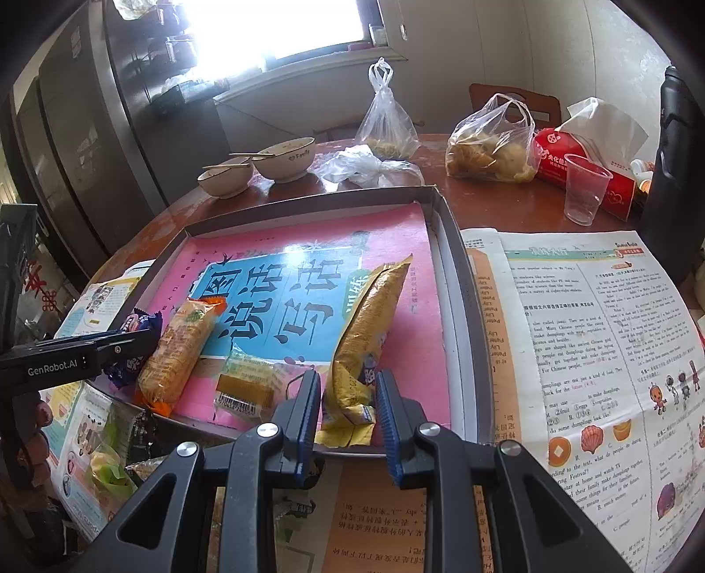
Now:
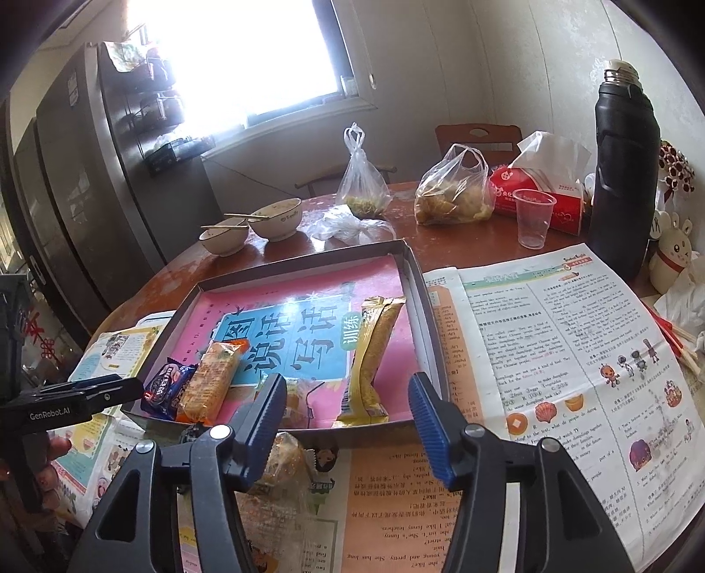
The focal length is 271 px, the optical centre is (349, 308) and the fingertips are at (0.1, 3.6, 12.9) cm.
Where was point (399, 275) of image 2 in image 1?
[426, 229]
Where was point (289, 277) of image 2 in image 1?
[290, 222]
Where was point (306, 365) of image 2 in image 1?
[293, 338]
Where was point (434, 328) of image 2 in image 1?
[475, 303]
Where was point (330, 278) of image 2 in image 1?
[340, 225]
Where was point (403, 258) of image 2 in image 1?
[433, 210]
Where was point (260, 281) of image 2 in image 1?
[256, 225]
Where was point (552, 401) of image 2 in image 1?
[600, 425]
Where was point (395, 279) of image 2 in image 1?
[422, 234]
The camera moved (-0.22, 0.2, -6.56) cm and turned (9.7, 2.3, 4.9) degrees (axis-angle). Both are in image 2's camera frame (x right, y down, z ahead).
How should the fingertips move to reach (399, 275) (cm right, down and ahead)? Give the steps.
Same point in image 1: (426, 229)
Lens distortion: small
With the camera's turn undone = (426, 229) rotated by (-9.7, -2.3, -4.9) degrees = (407, 272)
Shift in x = 407 - 399 = 8 px, too small to triangulate
Estimated depth ≈ 29.7 cm
Right of the camera = (x - centre x) * depth / focal length = (399 - 349) * 29.7 / 271 = 5.5 cm
Down from the camera = (y - centre y) * depth / focal length = (275 - 308) * 29.7 / 271 = -3.6 cm
Offset = (right, down, depth) - fingertips = (5.5, -3.6, 29.7) - (0.1, 3.6, 12.9) = (5.4, -7.2, 16.8) cm
If I closed now, would that point be between the fingertips? no
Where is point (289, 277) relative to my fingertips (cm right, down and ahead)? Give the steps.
Same point in image 1: (290, 222)
Lens distortion: too large to triangulate
Estimated depth ≈ 35.1 cm
Right of the camera ≈ -7.9 cm
Down from the camera ≈ -4.1 cm
Offset = (right, down, depth) - fingertips = (-7.9, -4.1, 35.1) - (0.1, 3.6, 12.9) = (-8.0, -7.7, 22.2) cm
If I closed now, would that point be between the fingertips? no
